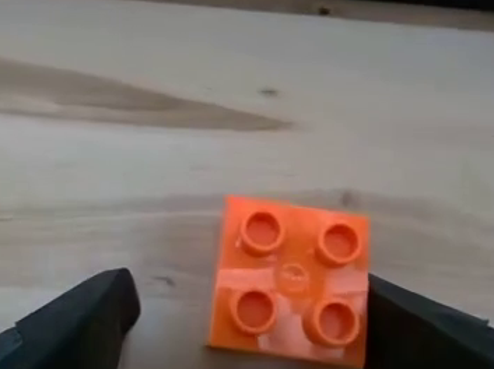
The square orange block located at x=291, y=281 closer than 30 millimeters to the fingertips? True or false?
true
